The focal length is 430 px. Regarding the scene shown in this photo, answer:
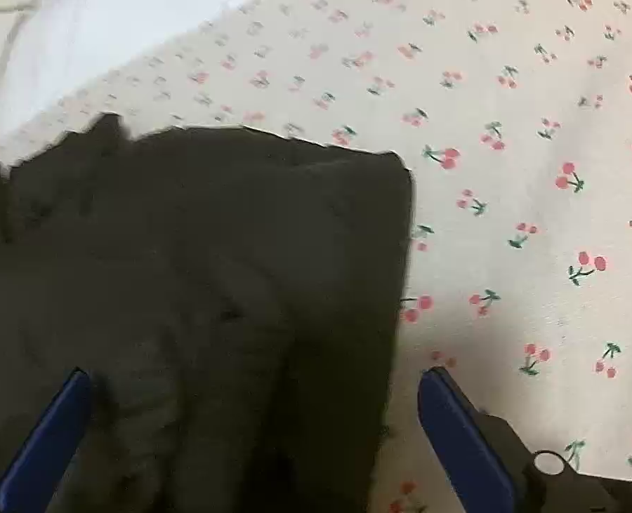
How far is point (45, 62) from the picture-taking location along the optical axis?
447mm

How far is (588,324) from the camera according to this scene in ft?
0.477

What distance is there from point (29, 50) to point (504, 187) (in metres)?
0.635

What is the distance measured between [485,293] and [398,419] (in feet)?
0.202

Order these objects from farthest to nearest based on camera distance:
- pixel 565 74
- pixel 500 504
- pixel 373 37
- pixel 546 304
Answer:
pixel 373 37 → pixel 565 74 → pixel 546 304 → pixel 500 504

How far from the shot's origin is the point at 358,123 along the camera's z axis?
0.228 metres

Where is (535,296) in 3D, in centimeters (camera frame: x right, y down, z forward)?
(9.0, 1.6, 15.9)

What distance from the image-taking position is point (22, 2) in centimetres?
50.1

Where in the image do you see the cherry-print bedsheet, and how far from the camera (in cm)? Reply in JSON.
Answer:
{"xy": [606, 190], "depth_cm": 16.2}

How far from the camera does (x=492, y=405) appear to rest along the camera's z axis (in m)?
0.149

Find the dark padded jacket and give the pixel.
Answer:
(142,330)

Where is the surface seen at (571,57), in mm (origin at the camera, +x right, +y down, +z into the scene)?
(150, -110, 194)

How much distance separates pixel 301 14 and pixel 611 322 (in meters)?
0.292

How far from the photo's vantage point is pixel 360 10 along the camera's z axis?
10.69 inches

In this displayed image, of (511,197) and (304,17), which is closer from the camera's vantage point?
(511,197)

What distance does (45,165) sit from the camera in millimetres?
293

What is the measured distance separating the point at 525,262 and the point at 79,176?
0.953ft

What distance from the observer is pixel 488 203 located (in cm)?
18.3

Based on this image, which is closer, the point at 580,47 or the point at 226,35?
the point at 580,47
